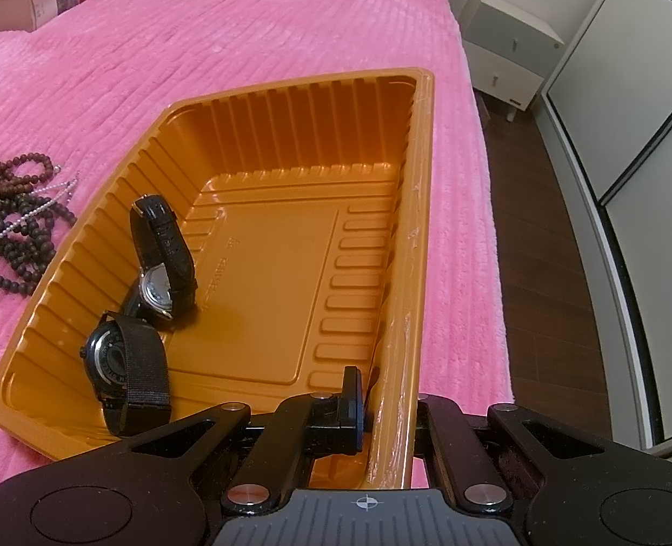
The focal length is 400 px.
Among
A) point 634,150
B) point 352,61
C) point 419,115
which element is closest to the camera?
point 419,115

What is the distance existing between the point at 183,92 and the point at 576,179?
143.3cm

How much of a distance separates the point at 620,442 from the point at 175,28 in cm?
131.6

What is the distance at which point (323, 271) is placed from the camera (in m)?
0.226

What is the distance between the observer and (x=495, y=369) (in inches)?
10.59

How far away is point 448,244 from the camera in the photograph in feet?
1.075

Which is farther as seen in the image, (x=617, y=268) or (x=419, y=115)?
(x=617, y=268)

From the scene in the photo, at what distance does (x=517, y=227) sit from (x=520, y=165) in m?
0.373

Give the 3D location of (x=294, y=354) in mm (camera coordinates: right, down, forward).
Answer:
(-21, 40, 197)

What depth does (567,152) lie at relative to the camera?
140.0cm

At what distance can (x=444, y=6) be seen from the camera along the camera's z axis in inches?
31.82

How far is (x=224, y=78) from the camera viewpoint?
396 mm

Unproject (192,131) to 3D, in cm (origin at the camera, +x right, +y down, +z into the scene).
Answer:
(-11.1, -10.8, 28.3)

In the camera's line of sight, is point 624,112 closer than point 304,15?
No

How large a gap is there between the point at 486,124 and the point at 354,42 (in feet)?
4.052

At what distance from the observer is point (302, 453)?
3.08 inches

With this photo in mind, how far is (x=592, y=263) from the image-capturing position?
1.142m

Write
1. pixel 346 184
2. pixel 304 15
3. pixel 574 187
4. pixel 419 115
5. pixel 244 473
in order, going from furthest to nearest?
1. pixel 574 187
2. pixel 304 15
3. pixel 346 184
4. pixel 419 115
5. pixel 244 473

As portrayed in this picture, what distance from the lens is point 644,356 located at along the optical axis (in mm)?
854

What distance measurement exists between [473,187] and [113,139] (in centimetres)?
34.9

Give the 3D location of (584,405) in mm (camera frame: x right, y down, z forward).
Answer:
(663, 356, 896)

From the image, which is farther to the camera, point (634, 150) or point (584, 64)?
point (584, 64)

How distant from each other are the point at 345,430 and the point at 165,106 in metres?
0.368
